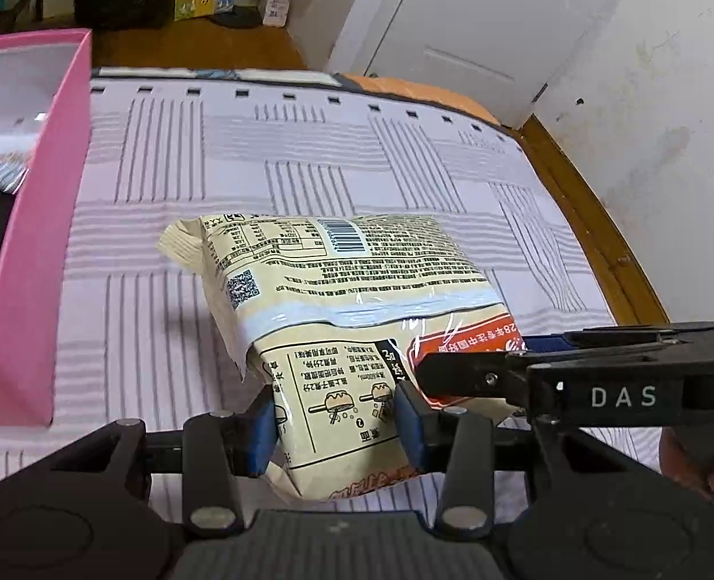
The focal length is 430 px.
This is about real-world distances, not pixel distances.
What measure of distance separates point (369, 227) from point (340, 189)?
19.3 cm

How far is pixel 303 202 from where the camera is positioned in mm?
360

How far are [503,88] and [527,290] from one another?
4.685ft

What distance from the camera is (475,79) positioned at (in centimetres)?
145.0

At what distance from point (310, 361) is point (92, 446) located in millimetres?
80

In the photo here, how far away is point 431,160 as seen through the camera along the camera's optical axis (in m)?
0.471

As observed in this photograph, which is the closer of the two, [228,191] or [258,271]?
[258,271]

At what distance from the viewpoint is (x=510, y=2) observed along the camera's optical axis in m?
1.161

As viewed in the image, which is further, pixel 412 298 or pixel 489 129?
pixel 489 129

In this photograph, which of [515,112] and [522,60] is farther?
[515,112]

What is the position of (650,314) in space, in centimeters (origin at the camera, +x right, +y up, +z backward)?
(107.9, -8.4, -131.3)

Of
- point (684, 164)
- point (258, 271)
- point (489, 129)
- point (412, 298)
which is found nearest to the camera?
point (258, 271)

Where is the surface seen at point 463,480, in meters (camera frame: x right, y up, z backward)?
(0.020, -0.034, -0.071)

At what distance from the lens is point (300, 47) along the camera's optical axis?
139.3cm

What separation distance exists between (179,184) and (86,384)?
0.178m

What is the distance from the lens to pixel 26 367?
0.512ft

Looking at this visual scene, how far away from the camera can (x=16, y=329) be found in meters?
0.146

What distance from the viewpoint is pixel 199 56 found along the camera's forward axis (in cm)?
119.2

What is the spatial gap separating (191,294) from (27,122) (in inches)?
9.54

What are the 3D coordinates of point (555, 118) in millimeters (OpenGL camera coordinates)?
(845, 721, -1583)

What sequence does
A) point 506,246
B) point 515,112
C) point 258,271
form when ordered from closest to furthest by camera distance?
point 258,271 < point 506,246 < point 515,112

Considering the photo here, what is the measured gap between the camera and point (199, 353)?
0.846 ft

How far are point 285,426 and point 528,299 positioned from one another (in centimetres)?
34.0
